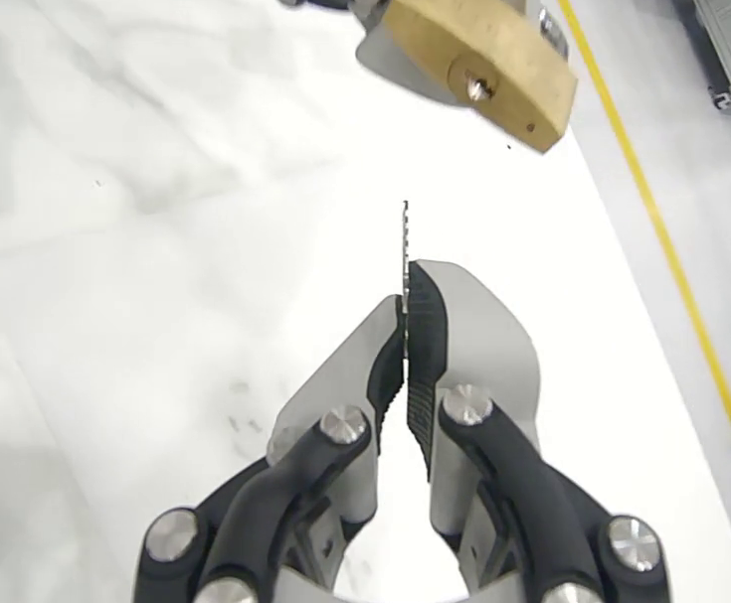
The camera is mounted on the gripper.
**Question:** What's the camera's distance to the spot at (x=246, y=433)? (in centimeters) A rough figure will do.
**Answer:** 23

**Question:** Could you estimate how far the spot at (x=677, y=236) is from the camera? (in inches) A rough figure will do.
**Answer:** 74

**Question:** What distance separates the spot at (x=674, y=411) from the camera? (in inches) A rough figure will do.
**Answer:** 16

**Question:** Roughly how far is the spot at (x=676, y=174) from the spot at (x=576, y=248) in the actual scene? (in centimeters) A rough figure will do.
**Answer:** 209

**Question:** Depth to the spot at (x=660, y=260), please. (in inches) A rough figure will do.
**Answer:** 70

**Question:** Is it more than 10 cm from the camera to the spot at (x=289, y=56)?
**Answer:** Yes

